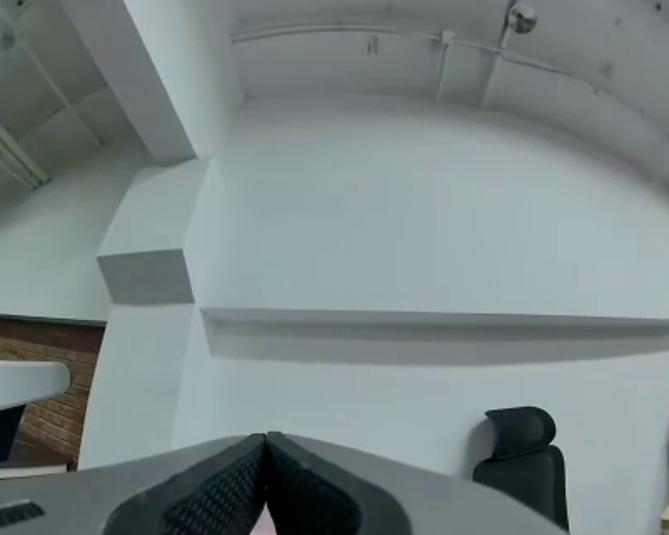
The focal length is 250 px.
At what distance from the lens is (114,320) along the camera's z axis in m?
0.737

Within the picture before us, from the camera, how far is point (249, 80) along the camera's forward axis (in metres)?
1.634

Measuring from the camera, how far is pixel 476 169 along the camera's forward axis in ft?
4.439

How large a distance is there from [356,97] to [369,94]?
12.3 cm

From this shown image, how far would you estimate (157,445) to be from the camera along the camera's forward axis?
0.527 meters

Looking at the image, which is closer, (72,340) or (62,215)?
(72,340)

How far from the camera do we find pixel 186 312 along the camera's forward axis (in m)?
0.778

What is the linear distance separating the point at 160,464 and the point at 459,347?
3.646ft

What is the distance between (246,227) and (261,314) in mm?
394

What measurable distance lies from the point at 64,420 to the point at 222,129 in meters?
1.873

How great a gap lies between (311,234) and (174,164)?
73.7 cm

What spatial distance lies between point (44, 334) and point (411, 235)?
6.817ft

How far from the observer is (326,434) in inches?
30.12

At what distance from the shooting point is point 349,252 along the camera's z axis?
3.244ft

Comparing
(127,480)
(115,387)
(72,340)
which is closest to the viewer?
(127,480)

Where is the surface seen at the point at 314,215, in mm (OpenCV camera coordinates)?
(-80, -221, 1084)

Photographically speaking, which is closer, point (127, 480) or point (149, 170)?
point (127, 480)

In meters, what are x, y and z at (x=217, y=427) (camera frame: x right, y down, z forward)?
(-0.404, 0.584, 0.729)

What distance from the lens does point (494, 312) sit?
2.957ft

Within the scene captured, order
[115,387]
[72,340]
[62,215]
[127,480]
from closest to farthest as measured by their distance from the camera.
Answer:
[127,480], [115,387], [72,340], [62,215]

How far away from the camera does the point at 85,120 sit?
1.460 meters

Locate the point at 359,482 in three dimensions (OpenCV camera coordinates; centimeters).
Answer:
(1.1, 6.3, 6.0)

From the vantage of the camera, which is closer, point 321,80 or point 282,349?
point 282,349
